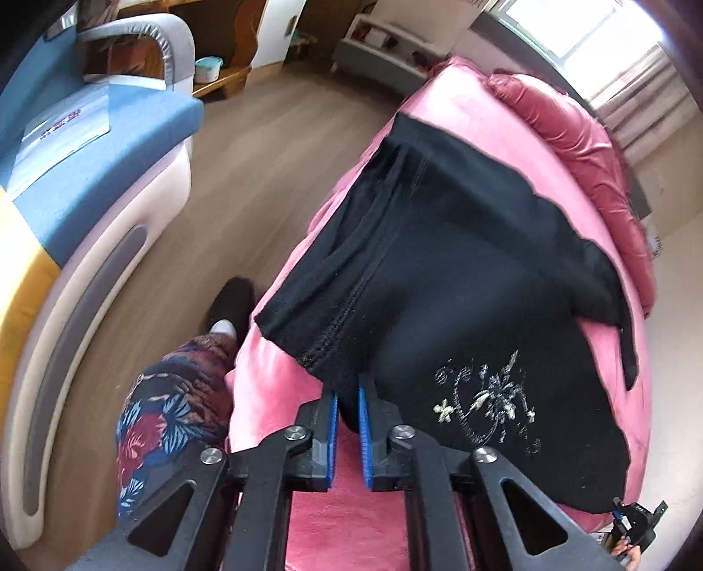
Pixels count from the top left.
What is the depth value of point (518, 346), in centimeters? 17.0 centimeters.
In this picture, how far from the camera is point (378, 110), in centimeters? 108.0 centimeters.
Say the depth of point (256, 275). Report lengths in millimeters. 602 millimeters.
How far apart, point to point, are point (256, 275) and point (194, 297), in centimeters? 15.4 centimeters.
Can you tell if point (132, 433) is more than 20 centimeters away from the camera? No.
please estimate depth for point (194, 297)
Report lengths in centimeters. 53.1 centimeters.
